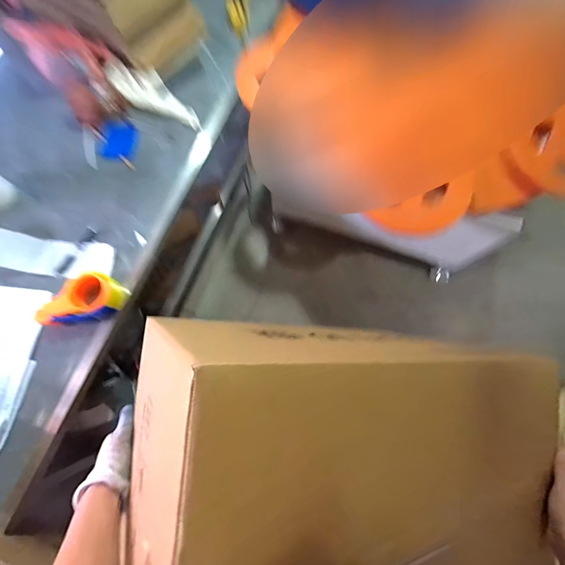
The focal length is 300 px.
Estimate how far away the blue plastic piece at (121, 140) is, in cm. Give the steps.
Edge pixels: (100, 140), (138, 140)
Physical span ≈ 10.1 cm
Span in the image = 138 − 100 = 38 px
Depth = focal length × physical span ÷ span in the image = 300 × 10.1 ÷ 38 = 79.7 cm
